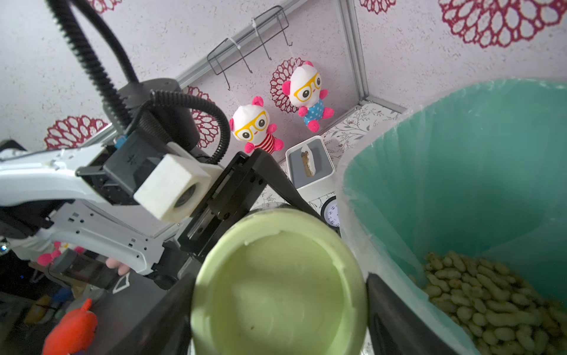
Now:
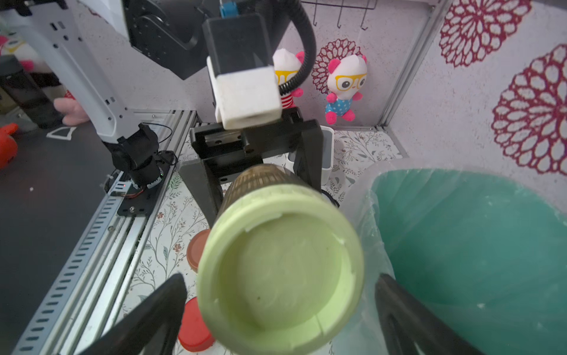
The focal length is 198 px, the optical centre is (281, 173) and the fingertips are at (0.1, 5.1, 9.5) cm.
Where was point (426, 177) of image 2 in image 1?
[394, 137]
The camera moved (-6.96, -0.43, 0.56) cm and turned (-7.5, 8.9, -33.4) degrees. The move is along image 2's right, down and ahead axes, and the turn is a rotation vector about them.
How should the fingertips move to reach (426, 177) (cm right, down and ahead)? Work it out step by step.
Match in image 1: (394, 137)
Lens distortion: small
Without the rotation = (394, 137) rotated by (7.5, -8.9, 33.4) degrees = (367, 171)
Disparity in x = 367 - 426 = -59 px
Pixels from centre = 367 - 281 = 86 px
Depth = (focal length × move right - pixels from centre × move ahead) / disparity = (198 × (-6.96) - 86 × 0.56) / (-59) = (-1378.08 - 48.16) / (-59) = -1426.24 / (-59) = 24.2 cm
Right of the camera = (x - centre x) × depth / focal length = (426 - 281) × 24.2 / 198 = 17.7 cm
Down from the camera = (y - centre y) × depth / focal length = (177 - 173) × 24.2 / 198 = 0.5 cm
From the fingertips = (right, down, depth) - fingertips = (17.7, 0.5, 24.2) - (0.1, 5.1, 9.5) = (17.6, -4.6, 14.7) cm
Between the fingers? no
